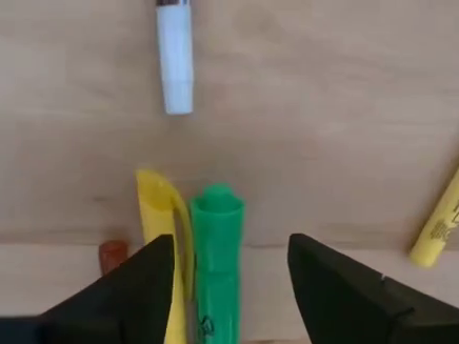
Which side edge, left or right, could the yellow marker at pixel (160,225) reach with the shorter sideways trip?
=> left
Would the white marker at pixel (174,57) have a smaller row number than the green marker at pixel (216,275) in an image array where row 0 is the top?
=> yes
